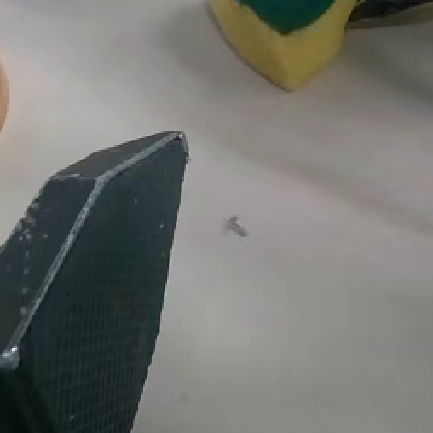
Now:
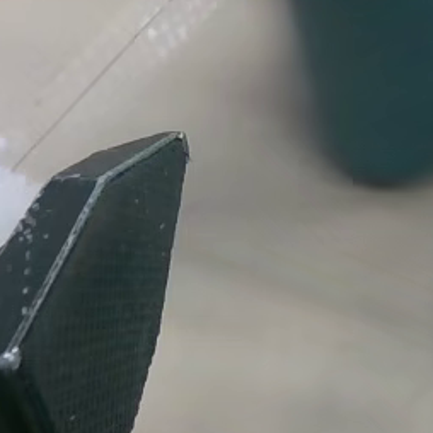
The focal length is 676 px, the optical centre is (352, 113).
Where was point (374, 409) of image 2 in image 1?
[240, 110]
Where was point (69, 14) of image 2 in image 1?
out of view
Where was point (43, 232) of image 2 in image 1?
on the gripper
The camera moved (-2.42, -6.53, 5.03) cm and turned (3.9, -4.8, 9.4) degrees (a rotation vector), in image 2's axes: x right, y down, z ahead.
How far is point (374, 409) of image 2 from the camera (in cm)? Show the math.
Match in image 1: (240, 110)
Lens distortion: small
Without the rotation = (240, 110) rotated by (-3.9, 4.8, -9.4) degrees = (302, 169)
Disparity in y = 169 − 409 = -240 px
Pixels from centre = 169 − 113 = 56 px
Depth = (focal length × move down − pixels from centre × move ahead) / disparity = (676 × (-6.53) − 56 × 5.03) / (-240) = (-4414.28 − 281.68) / (-240) = -4695.96 / (-240) = 19.6 cm
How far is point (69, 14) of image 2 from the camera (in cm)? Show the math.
Match in image 1: out of view, so can't triangulate
Estimated depth ≈ 39.4 cm
